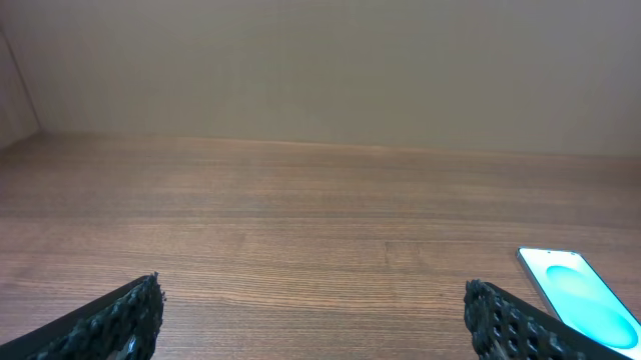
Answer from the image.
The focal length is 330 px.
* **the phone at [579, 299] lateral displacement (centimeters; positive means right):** +25.0
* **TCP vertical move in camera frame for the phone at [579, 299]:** down
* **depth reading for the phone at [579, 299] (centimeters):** 31.1
